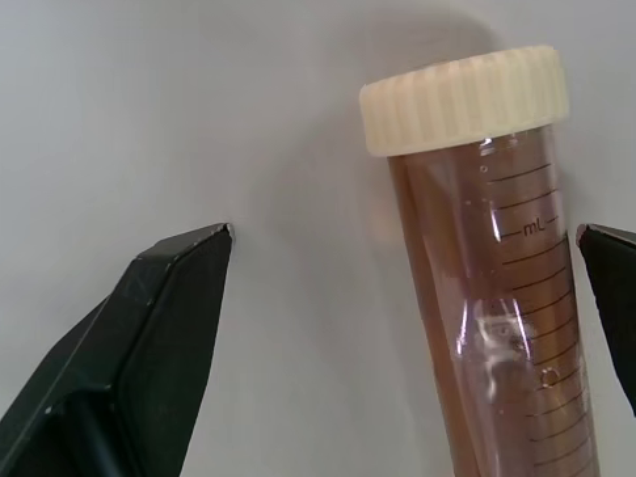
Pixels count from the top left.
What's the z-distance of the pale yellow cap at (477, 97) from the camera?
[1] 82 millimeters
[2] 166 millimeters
1
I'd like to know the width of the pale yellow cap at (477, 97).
13 millimeters
